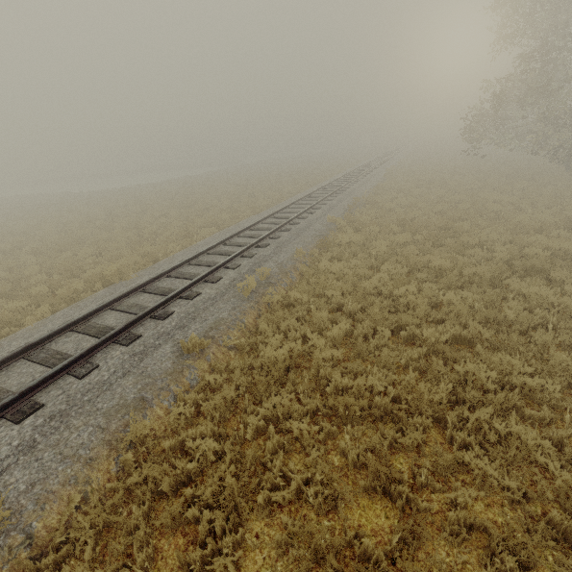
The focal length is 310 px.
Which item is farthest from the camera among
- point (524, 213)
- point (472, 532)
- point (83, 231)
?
point (83, 231)

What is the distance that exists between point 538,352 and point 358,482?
15.5 feet

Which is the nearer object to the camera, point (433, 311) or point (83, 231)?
point (433, 311)

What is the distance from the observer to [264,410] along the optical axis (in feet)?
17.6

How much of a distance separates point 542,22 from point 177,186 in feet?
110

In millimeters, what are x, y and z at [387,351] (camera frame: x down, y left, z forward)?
(1346, -2099, 6375)

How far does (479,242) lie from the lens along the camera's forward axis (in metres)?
11.7

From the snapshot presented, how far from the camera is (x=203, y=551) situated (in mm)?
3558

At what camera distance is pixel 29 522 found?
3.89 metres

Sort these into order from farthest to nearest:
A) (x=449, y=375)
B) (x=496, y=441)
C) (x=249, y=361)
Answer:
(x=249, y=361), (x=449, y=375), (x=496, y=441)

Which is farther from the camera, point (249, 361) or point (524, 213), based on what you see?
point (524, 213)

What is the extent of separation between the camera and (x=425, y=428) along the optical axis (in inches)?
194

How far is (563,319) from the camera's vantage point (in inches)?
272

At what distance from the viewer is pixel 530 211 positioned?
14.1 meters

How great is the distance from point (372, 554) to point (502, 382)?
11.9ft

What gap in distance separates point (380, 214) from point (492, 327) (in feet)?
34.0

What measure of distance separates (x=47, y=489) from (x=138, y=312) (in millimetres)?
4369

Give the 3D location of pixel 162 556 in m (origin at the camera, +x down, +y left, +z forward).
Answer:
(3.35, 1.53, 3.84)

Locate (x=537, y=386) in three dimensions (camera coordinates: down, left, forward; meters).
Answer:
(1.71, -4.27, 5.26)

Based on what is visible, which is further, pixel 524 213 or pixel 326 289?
pixel 524 213

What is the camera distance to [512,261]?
31.9ft

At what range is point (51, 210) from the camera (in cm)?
2745
